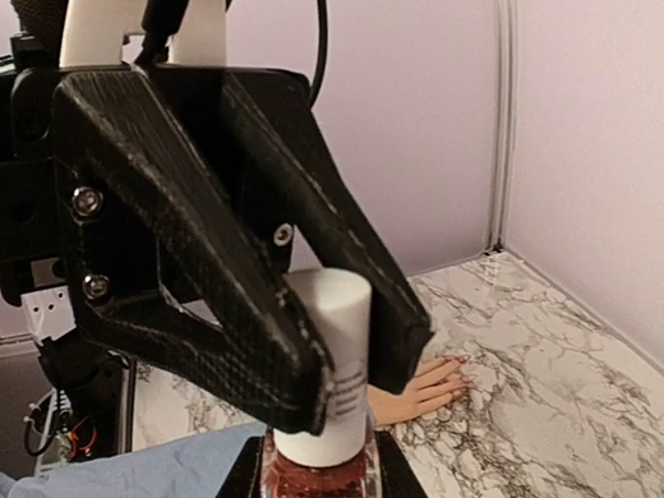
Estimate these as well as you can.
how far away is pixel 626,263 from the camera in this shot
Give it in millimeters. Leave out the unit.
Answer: 580
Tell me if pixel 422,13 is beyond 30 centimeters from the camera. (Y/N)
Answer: Y
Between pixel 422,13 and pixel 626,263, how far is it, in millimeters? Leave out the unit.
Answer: 524
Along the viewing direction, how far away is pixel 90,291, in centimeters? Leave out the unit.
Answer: 9.2
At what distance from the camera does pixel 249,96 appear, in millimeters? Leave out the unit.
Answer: 96
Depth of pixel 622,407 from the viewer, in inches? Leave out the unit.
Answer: 18.3
